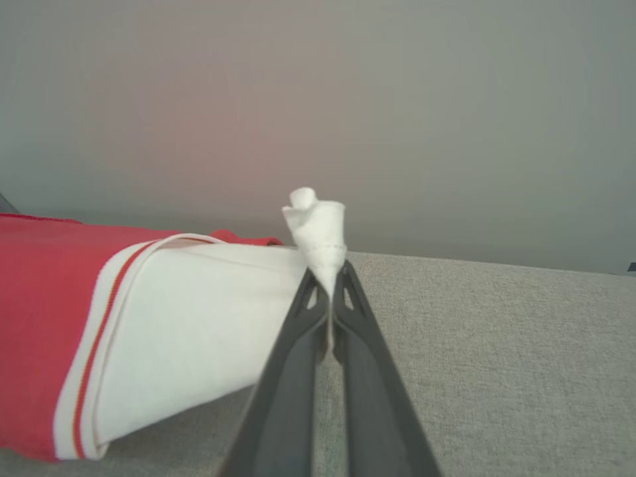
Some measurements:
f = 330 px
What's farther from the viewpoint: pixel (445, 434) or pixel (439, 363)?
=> Pixel (439, 363).
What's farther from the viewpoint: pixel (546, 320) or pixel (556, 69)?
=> Pixel (556, 69).
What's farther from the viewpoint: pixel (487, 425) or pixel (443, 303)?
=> Pixel (443, 303).
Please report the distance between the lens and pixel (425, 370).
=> 19.5 cm.
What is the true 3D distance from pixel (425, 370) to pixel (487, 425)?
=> 4.1 cm.
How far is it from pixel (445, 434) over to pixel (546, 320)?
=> 11.5 cm.
